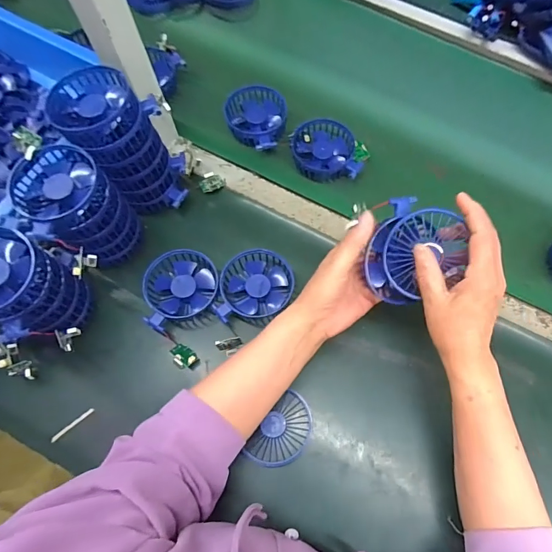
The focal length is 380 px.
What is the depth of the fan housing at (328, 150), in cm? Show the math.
Endpoints: (291, 152), (365, 152)
Actual size ≈ 10.7 cm
Size in pixels = 365 − 291 = 74 px
Depth = focal length × actual size / size in pixels = 380 × 10.7 / 74 = 54.9 cm
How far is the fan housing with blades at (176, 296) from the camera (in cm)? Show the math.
Endpoints: (181, 249), (181, 327)
Actual size ≈ 9.9 cm
Size in pixels = 327 − 249 = 78 px
Depth = focal length × actual size / size in pixels = 380 × 9.9 / 78 = 48.2 cm
